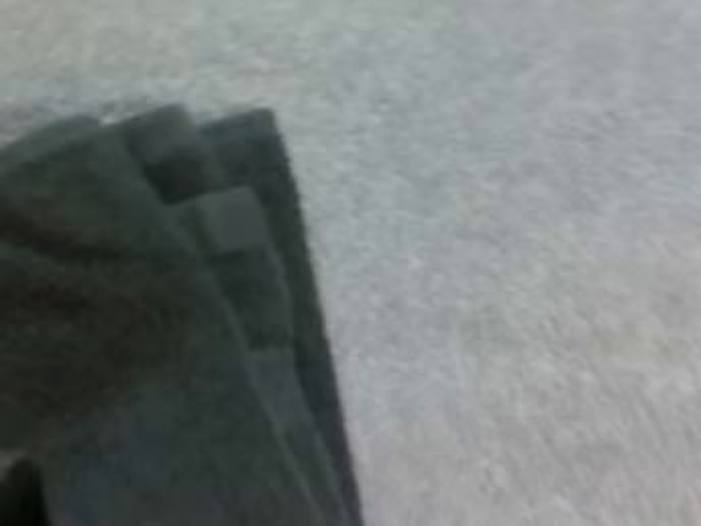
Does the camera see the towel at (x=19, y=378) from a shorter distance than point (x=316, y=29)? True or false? True.
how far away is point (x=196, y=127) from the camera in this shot 36.3 cm from the camera.
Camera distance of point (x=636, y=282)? Roughly 40.1 cm from the viewpoint.
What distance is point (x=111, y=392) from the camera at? Estimated at 33.5 cm.
